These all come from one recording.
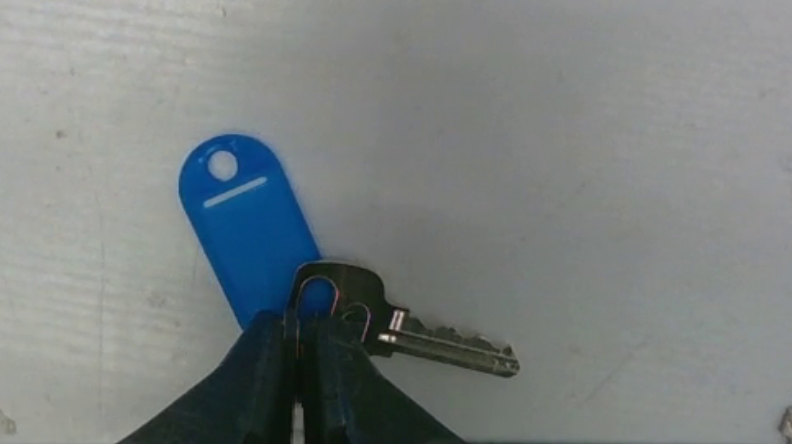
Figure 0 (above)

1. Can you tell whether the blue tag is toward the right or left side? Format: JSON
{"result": "left"}
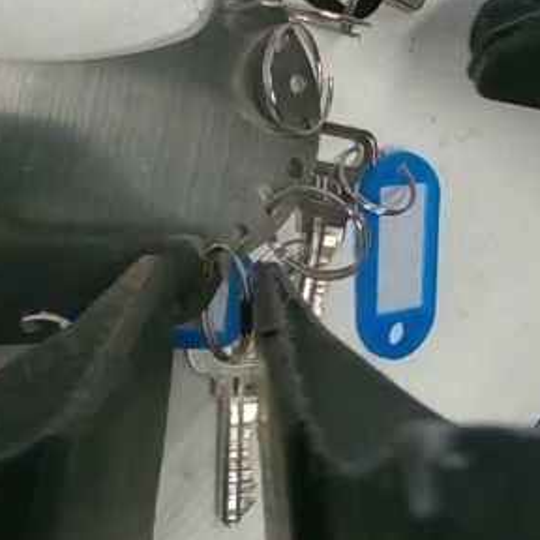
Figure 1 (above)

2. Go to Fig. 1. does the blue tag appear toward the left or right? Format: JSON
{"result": "right"}
